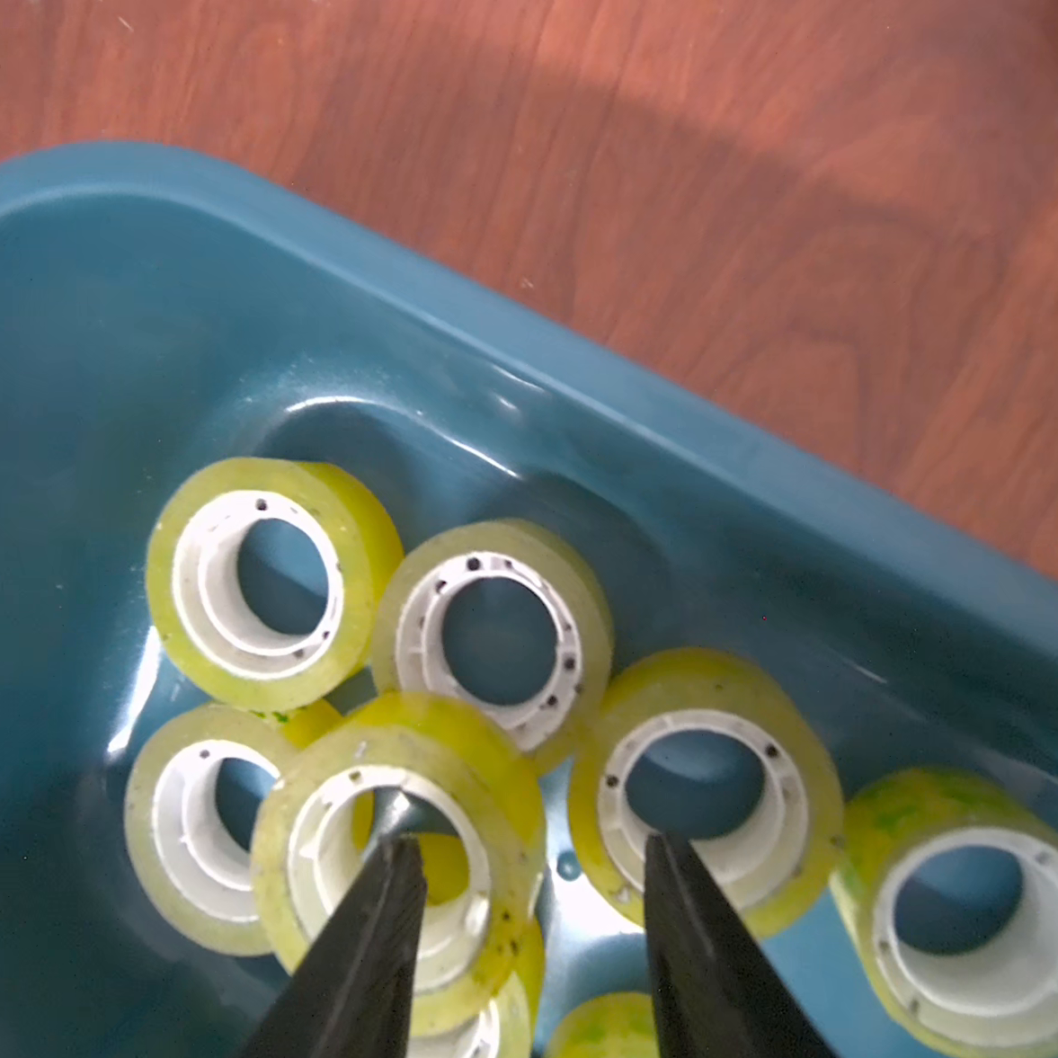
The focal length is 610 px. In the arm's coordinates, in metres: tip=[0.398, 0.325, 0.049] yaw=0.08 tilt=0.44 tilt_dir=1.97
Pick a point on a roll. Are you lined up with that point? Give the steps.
Roll: pixel (440, 724)
Going straight down, the gripper lands at: (557, 845)
Offset right in the image ≈ -0.019 m
Offset up in the image ≈ 0.020 m
Image right, in the arm's axes = (cos(yaw), sin(yaw)) = (cos(0.08), sin(0.08)) = (0.997, 0.080)
Image up, in the arm's axes = (-sin(yaw), cos(yaw)) = (-0.080, 0.997)
Move = offset right · image right + offset up · image up = -0.019 · (0.997, 0.080) + 0.020 · (-0.080, 0.997) = (-0.021, 0.018) m
Target = tip + move = (0.398, 0.325) + (-0.021, 0.018) = (0.377, 0.343) m
Distance to move = √((-0.021)² + 0.018²) = 0.028 m
Lined up (within 0.02 m)? 0.028 ≥ 0.02, so no
